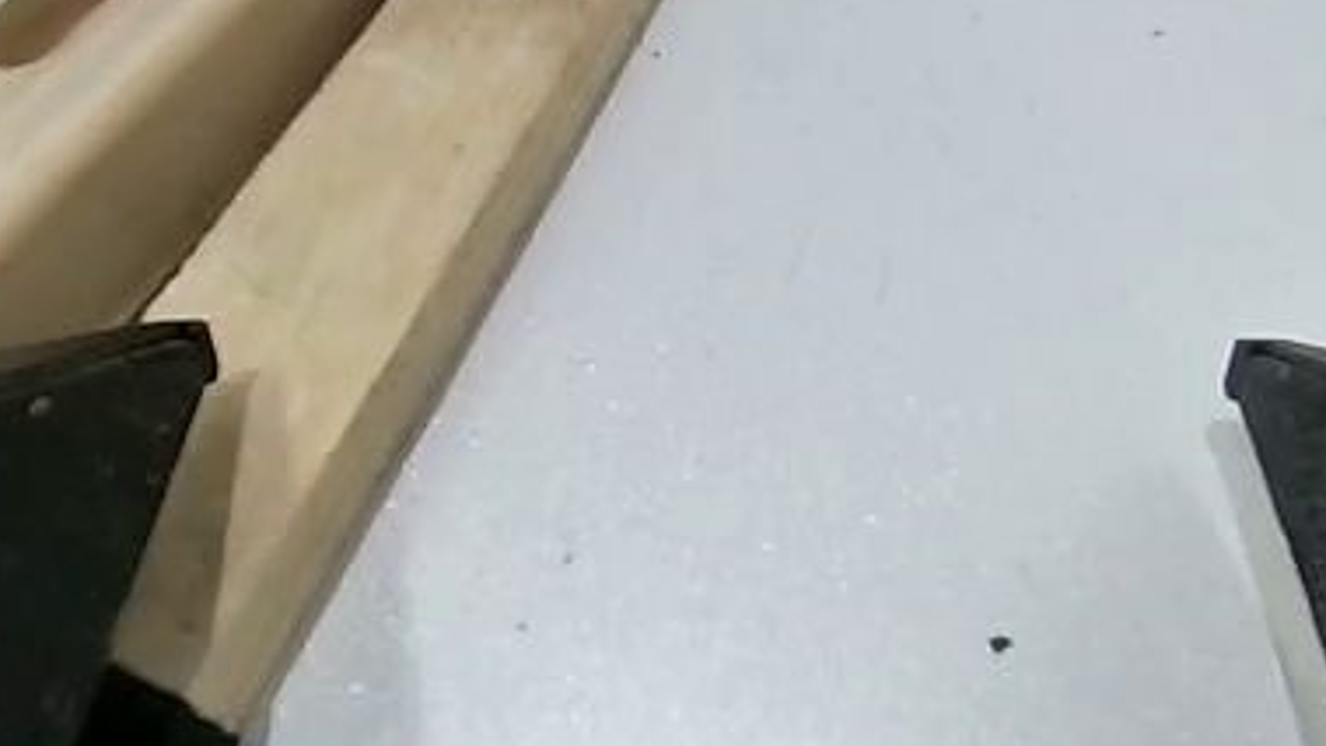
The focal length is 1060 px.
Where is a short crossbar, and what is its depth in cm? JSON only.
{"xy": [439, 197], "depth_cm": 11.1}
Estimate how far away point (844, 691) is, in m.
0.094
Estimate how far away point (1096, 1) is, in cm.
13.4
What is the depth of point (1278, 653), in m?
0.094
